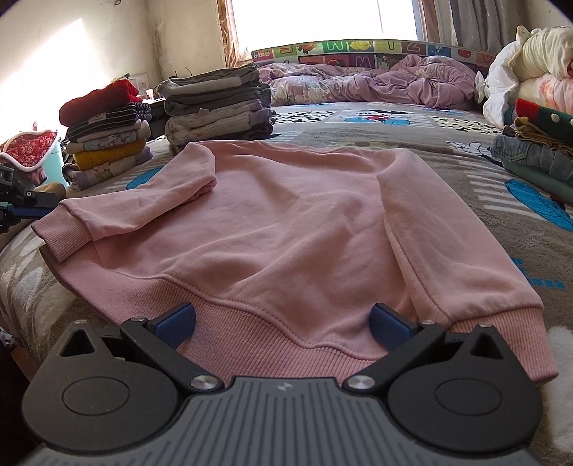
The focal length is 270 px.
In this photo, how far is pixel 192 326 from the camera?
0.132 m

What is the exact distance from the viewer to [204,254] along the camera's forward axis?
0.569 feet

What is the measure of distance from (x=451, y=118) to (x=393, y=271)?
919mm

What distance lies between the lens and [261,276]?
0.154 m

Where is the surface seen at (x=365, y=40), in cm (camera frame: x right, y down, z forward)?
(52.5, -128.7, 128.5)

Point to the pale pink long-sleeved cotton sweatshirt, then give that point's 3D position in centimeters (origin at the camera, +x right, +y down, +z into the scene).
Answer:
(286, 222), at (0.3, -1.5, 21.0)

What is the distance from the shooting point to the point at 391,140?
441 mm

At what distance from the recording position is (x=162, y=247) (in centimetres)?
21.7

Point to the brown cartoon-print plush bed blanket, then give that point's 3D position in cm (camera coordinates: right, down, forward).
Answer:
(508,229), at (20.2, -1.1, 17.5)

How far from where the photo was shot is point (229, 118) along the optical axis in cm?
54.0

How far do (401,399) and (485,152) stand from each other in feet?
1.706

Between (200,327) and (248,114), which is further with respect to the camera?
(248,114)

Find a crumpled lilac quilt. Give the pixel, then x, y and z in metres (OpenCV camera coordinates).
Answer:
(376, 84), at (0.505, -0.853, 1.201)

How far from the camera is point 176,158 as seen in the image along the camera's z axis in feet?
1.085

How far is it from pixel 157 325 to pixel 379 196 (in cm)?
22.4

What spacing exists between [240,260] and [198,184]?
0.145 meters

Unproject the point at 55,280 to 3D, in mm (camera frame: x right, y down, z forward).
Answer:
(-239, 40, 203)

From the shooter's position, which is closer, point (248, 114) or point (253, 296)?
point (253, 296)

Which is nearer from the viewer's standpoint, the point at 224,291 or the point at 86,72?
the point at 224,291

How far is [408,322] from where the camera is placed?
0.321 ft
